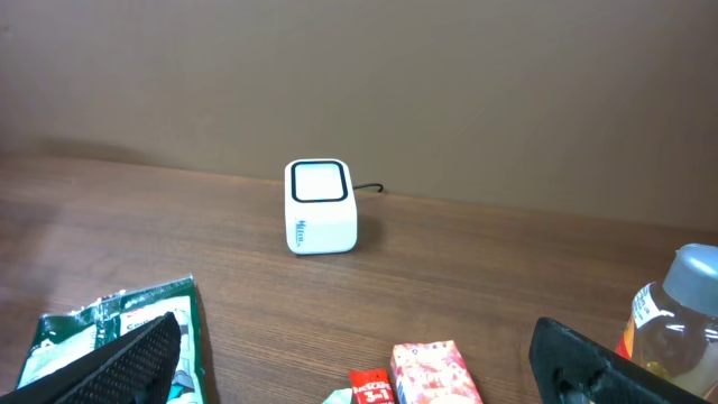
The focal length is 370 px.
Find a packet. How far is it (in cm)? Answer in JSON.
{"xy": [432, 377], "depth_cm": 27.1}
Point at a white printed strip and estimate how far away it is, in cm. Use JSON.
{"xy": [646, 312], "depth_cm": 19.6}
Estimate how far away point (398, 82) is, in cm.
56.5
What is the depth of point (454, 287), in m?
0.411
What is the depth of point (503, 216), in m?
0.574
